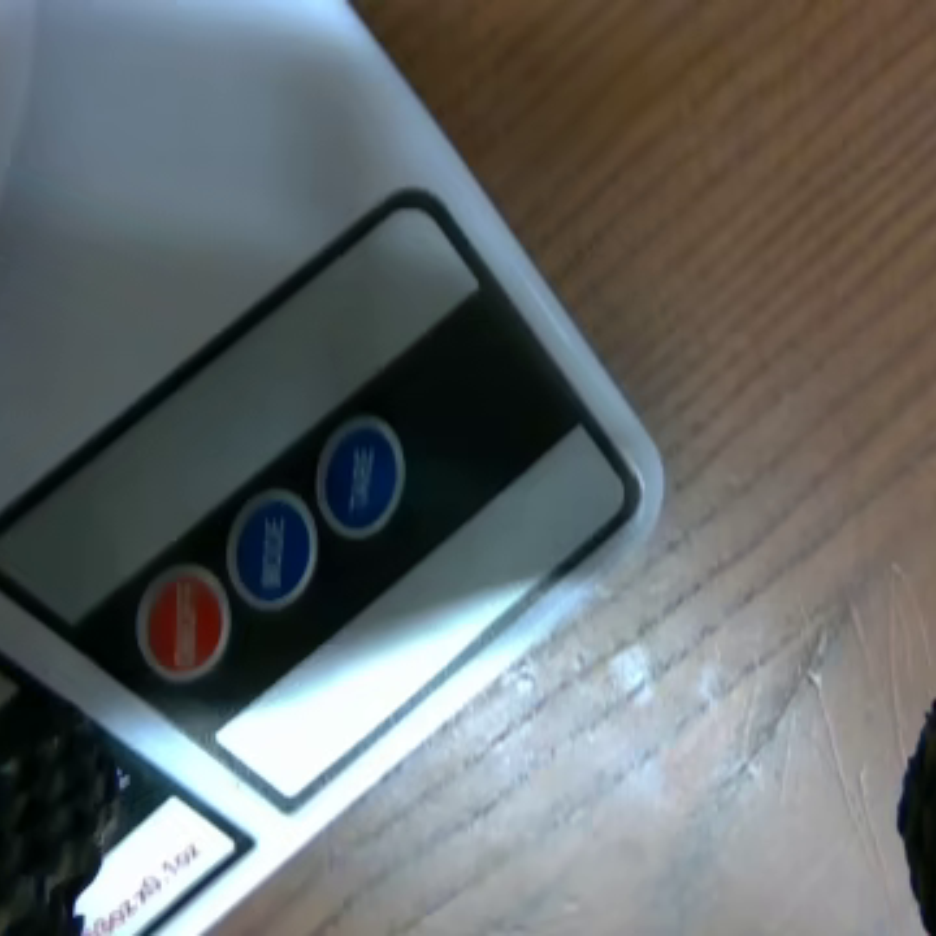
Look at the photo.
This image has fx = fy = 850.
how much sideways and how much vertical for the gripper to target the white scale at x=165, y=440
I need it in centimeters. left 4.0 centimetres; up 3.2 centimetres
